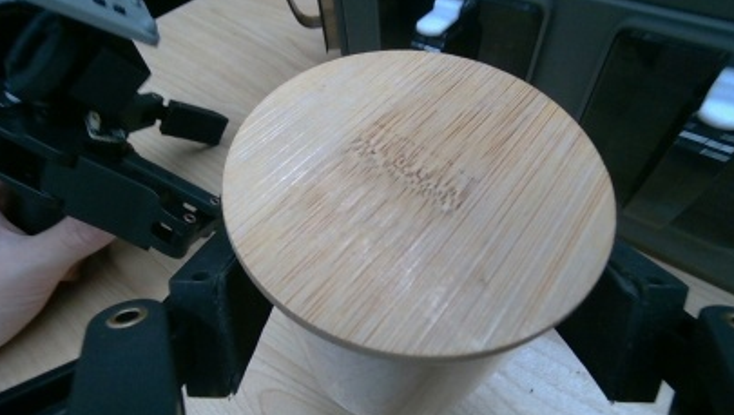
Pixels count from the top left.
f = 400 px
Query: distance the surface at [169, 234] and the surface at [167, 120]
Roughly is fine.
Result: 110 mm.
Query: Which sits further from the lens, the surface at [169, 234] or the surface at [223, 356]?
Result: The surface at [169, 234].
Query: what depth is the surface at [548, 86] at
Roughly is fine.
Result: 172 mm.
